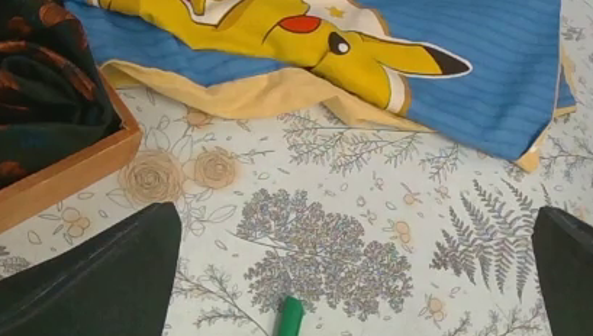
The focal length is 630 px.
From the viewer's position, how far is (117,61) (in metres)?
0.385

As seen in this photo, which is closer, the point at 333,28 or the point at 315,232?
the point at 315,232

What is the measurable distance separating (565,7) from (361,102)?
1.018 ft

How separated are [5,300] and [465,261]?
0.408 m

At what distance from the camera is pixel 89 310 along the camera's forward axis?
0.106 metres

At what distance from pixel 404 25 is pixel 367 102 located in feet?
0.276

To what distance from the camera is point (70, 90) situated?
0.348 meters

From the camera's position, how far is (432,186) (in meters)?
0.477

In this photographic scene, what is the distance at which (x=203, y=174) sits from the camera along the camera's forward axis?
16.35 inches

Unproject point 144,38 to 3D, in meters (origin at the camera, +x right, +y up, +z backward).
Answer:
(-0.098, 0.085, -0.416)

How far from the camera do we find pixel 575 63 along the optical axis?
0.595 meters

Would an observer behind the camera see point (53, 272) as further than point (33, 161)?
No

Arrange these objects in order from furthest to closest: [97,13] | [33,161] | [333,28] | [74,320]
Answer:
[333,28]
[97,13]
[33,161]
[74,320]

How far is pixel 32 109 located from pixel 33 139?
0.030 meters

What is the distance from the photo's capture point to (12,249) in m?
0.361

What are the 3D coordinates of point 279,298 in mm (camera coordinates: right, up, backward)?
(-10, -83, -402)

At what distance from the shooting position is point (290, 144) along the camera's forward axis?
1.464 feet

